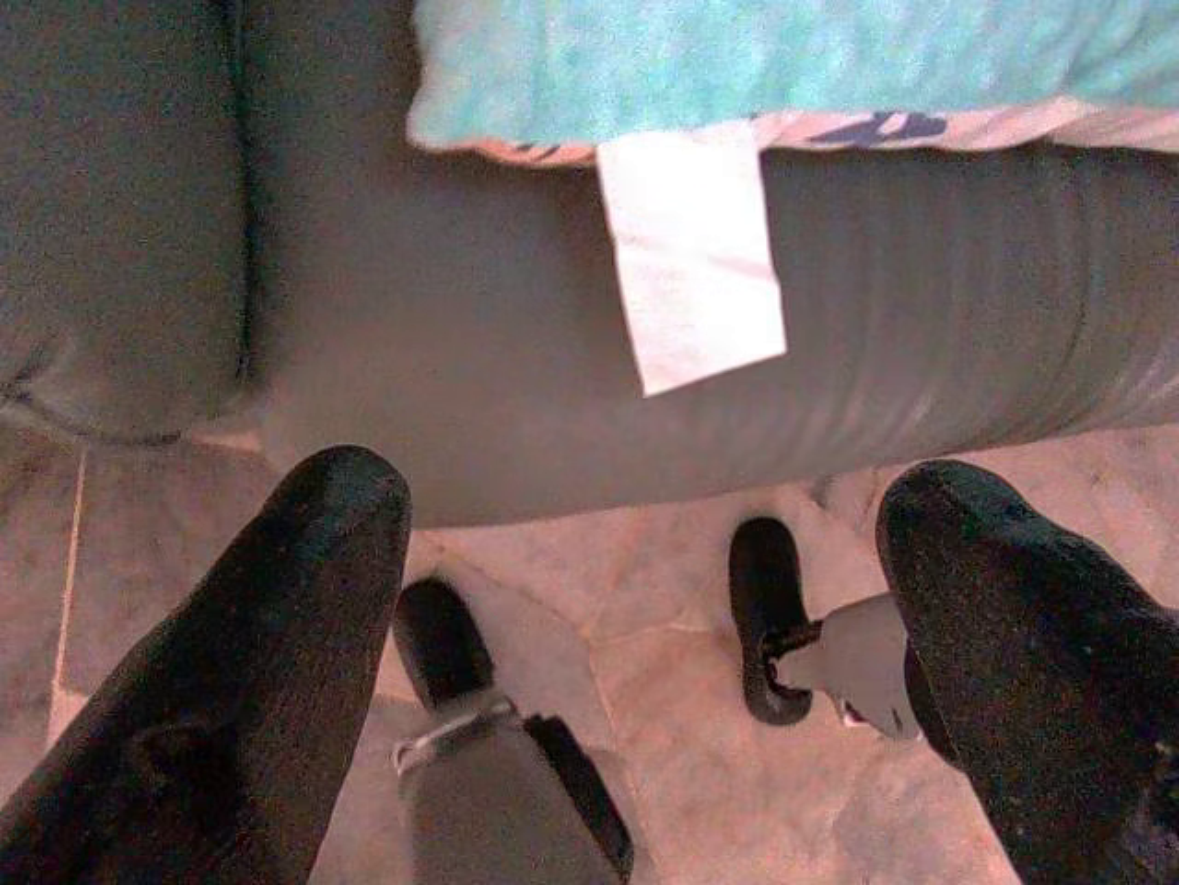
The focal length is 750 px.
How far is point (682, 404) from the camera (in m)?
0.244
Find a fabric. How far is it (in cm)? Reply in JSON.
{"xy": [535, 72], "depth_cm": 16.3}
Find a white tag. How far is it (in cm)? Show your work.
Position in the image: (686, 201)
Edge pixels: (673, 134), (717, 373)
Size in pixels = √((717 − 673)² + (373 − 134)²) = 243 px
Real size ≈ 6.7 cm
Distance = focal length × real size ÷ size in pixels = 750 × 6.7 ÷ 243 = 20.7 cm
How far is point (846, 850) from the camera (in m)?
0.722
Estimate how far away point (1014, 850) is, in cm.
7.3
